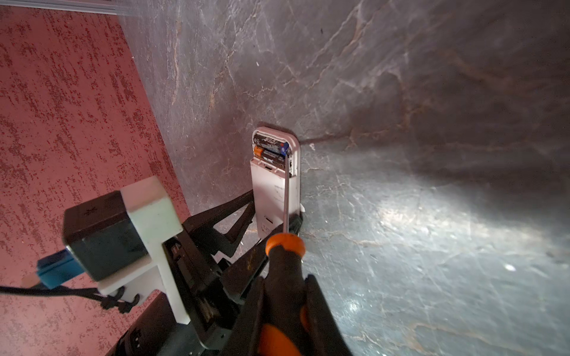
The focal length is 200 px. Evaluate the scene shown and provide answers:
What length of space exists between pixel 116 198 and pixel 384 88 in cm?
15.0

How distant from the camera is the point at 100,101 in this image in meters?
0.525

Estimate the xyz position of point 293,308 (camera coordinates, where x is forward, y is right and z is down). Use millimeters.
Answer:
(72, 4, 45)

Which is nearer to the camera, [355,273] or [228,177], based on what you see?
[355,273]

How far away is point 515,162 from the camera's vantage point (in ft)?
0.246

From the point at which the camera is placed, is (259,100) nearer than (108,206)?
No

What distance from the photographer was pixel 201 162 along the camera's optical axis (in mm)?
361

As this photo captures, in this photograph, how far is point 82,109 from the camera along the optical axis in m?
0.504

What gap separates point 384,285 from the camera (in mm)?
139

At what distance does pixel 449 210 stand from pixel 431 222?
1.0 cm

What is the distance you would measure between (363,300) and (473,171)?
124 millimetres

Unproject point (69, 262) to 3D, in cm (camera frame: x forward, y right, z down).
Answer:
(9.7, -10.3, 4.1)

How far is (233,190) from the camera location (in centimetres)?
29.1

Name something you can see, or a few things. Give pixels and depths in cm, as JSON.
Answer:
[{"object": "orange-and-black-handled screwdriver", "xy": [285, 264], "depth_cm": 8.4}]

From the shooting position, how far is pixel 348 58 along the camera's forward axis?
109 mm

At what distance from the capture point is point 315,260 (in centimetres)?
19.2

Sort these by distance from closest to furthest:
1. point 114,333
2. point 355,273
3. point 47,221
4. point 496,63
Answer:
point 496,63
point 355,273
point 47,221
point 114,333

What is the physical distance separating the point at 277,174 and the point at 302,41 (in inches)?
3.62
